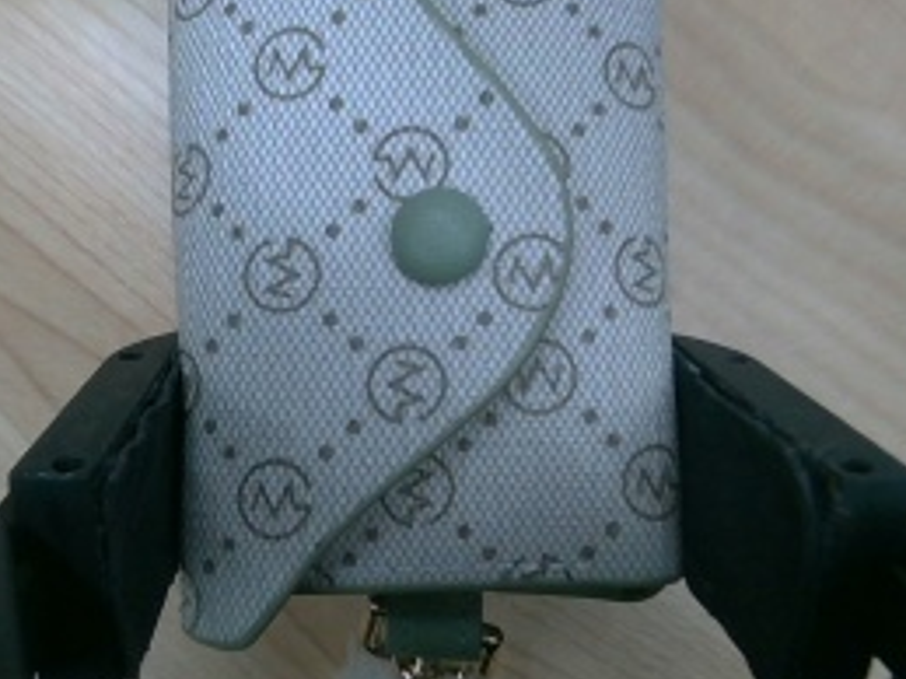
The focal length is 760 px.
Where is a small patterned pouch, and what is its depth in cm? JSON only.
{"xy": [414, 246], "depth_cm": 7.3}
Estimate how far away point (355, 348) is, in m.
0.074
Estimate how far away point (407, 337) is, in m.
0.074
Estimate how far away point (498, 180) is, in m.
0.074
